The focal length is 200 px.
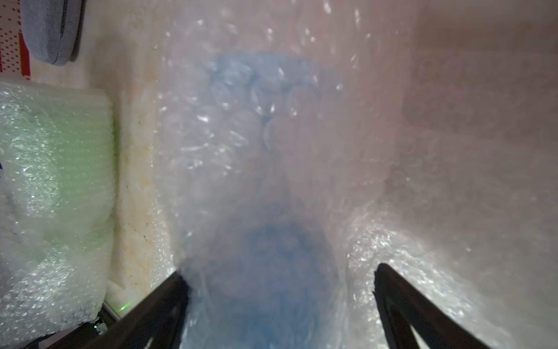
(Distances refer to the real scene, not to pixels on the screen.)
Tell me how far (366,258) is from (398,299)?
0.242ft

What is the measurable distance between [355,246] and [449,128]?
96 millimetres

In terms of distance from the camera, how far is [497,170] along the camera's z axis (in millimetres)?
113

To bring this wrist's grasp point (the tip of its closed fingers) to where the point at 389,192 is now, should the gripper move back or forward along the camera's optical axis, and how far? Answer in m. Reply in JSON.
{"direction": "forward", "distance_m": 0.042}

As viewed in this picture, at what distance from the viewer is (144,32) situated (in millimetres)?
215

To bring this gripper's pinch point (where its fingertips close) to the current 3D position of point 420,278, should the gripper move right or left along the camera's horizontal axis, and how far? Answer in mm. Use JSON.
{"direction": "right", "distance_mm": 96}

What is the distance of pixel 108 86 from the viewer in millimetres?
256

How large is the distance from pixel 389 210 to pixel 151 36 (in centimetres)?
28.1

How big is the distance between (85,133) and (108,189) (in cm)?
7.6

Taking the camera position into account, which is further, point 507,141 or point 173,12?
point 173,12

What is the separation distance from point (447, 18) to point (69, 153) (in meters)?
0.353

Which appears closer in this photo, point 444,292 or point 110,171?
point 444,292

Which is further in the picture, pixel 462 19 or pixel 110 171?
pixel 110 171

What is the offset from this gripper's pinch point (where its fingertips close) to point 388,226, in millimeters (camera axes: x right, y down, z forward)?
(77, -14, 45)

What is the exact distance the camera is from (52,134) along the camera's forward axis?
199 mm

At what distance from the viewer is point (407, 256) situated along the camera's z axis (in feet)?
0.450

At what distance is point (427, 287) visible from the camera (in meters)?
0.134

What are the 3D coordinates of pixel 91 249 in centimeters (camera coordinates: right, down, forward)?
(-24.8, 9.5, 25.6)

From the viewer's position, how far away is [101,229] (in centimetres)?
26.5

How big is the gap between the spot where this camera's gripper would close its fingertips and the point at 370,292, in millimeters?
92

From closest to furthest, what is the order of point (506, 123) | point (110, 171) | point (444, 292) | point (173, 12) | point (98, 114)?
point (506, 123), point (444, 292), point (173, 12), point (98, 114), point (110, 171)

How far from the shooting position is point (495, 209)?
4.55 inches

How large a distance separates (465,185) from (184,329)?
17.3 centimetres

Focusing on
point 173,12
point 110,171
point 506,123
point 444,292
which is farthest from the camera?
point 110,171

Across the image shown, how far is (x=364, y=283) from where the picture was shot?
0.491 feet

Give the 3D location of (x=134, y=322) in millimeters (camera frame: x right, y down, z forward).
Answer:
(-48, 46, 63)

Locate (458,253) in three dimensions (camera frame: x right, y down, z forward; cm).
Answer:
(11.4, 4.9, 12.5)
